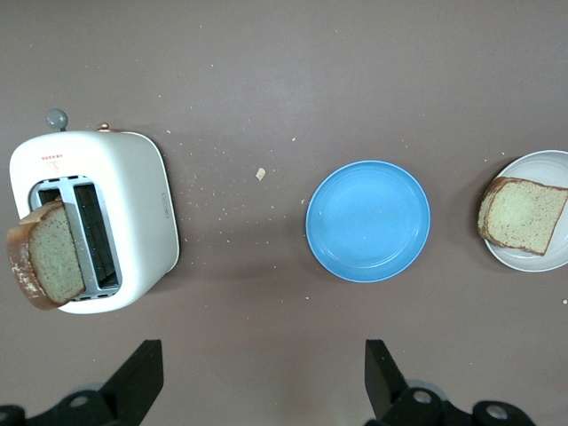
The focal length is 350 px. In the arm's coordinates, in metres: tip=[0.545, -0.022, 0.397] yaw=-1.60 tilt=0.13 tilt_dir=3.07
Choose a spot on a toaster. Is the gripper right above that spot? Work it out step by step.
Toaster: at (134, 205)
Going straight down, the gripper lands at: (281, 200)
Gap right in the image: about -0.178 m
Gap up in the image: about 0.022 m
Image right, in the arm's axes = (cos(yaw), sin(yaw)) = (cos(-1.60), sin(-1.60)) = (-0.029, -1.000)
Image up, in the arm's axes = (-sin(yaw), cos(yaw)) = (1.000, -0.029)
Move = gap right * image right + gap up * image up = -0.178 * (-0.029, -1.000) + 0.022 * (1.000, -0.029) = (0.027, 0.177) m
Goal = tip + move = (0.545, -0.022) + (0.027, 0.177) = (0.572, 0.155) m
Length of the move = sqrt(0.027^2 + 0.177^2) = 0.179 m
Lined up (within 0.02 m)? 0.179 >= 0.02, so no
